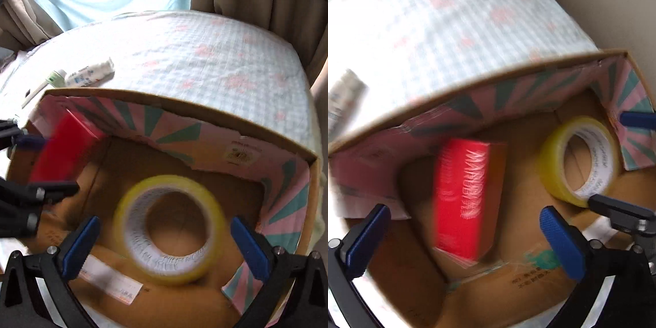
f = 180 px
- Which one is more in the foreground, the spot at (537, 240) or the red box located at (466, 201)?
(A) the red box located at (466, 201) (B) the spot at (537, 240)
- (A)
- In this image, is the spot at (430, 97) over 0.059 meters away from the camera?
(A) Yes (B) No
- (A)
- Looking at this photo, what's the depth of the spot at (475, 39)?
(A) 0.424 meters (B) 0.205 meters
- (B)
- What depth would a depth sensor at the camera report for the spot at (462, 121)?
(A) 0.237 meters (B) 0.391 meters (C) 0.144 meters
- (C)
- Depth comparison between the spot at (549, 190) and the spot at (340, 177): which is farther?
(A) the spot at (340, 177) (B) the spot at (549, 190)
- (B)
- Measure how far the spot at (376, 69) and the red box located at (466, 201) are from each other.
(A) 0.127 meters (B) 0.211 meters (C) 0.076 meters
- (B)
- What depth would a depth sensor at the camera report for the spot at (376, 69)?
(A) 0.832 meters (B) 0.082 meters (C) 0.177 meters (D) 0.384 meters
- (C)
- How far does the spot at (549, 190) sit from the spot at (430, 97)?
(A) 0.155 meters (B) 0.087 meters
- (A)
